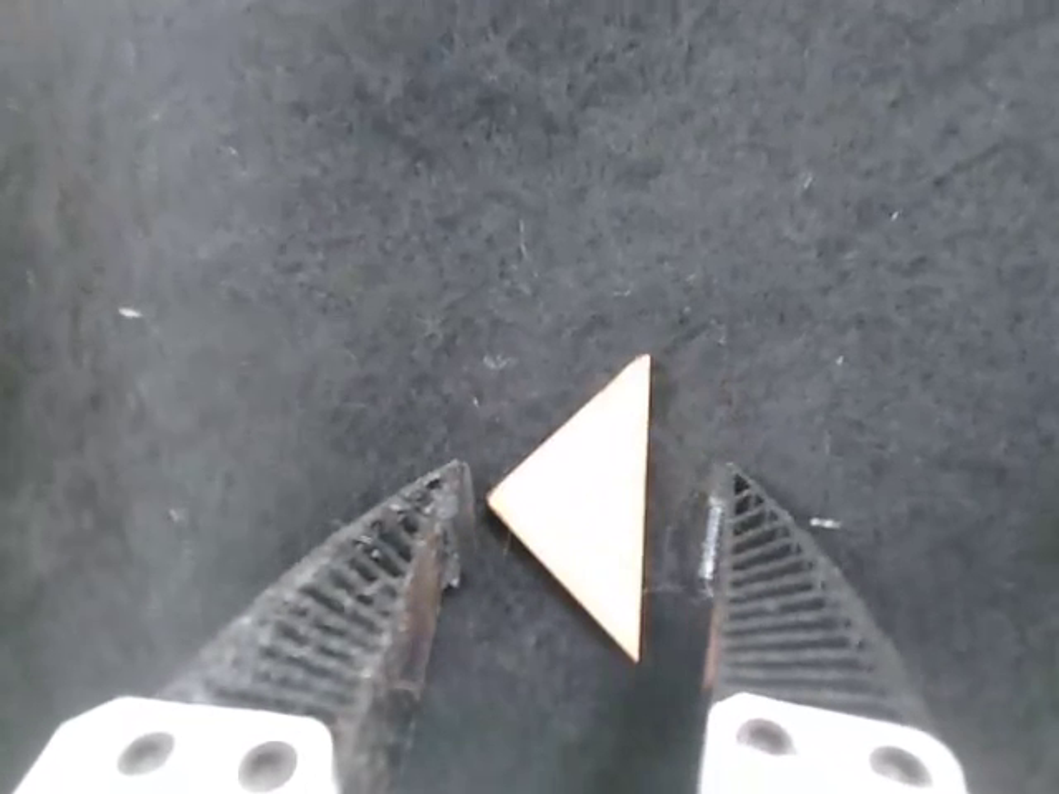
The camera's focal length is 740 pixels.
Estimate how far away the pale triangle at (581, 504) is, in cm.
11.9
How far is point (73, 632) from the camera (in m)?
0.126
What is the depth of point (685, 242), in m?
0.121
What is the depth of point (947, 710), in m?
0.123
